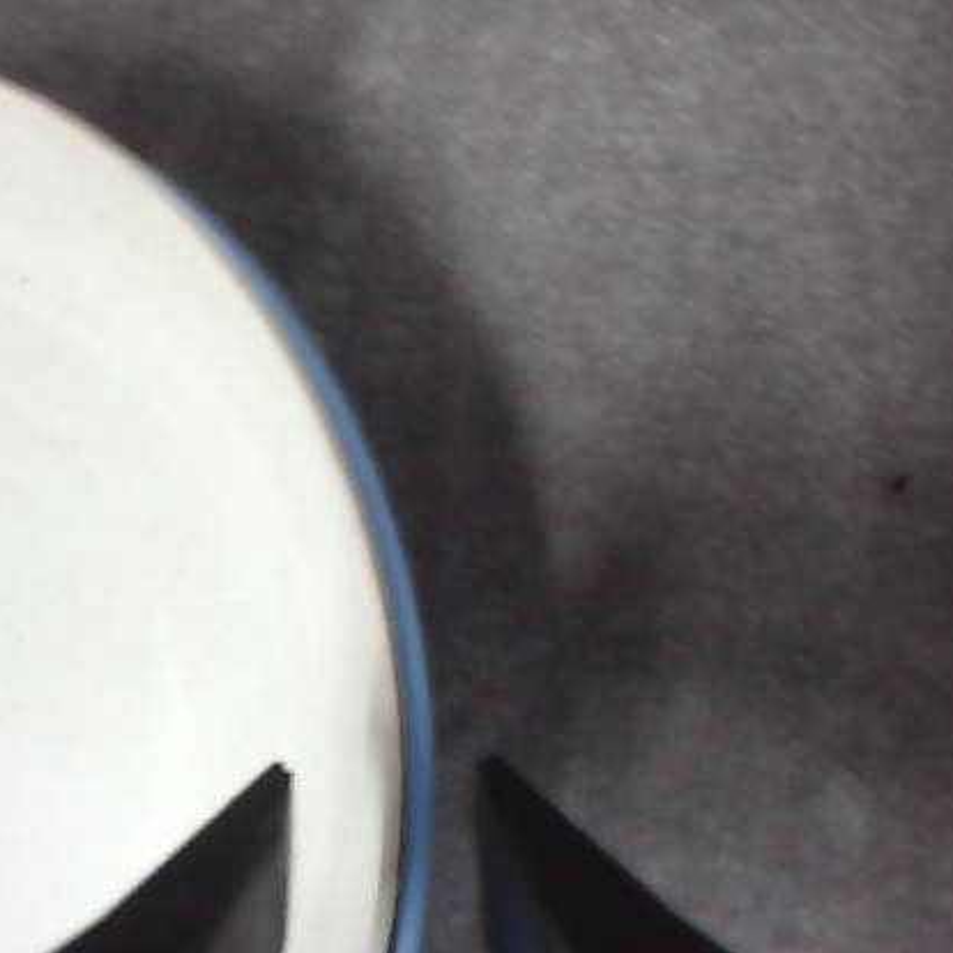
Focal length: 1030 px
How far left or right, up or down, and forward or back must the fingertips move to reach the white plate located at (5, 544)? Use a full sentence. The end effector reaches the white plate with its fingertips after moving 6.0 cm to the left, 1.3 cm up and 5.1 cm forward.
